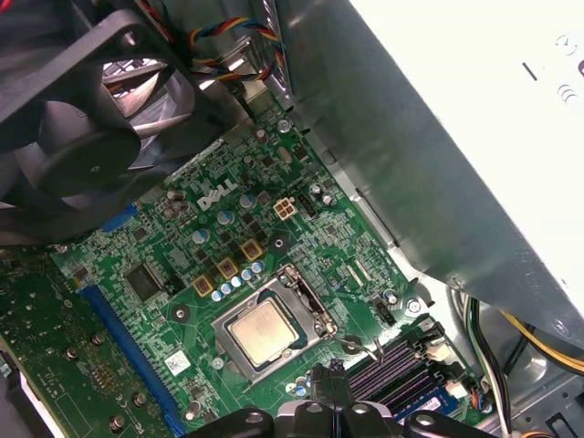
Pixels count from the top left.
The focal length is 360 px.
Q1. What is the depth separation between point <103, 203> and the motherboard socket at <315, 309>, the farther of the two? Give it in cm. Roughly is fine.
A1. about 5 cm

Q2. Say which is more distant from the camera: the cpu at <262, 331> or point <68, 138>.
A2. the cpu at <262, 331>

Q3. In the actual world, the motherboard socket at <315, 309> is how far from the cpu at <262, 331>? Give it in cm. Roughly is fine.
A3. about 3 cm

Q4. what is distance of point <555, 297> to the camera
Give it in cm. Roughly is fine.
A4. about 8 cm

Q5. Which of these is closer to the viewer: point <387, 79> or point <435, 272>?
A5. point <387, 79>

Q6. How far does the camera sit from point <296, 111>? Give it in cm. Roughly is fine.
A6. about 22 cm

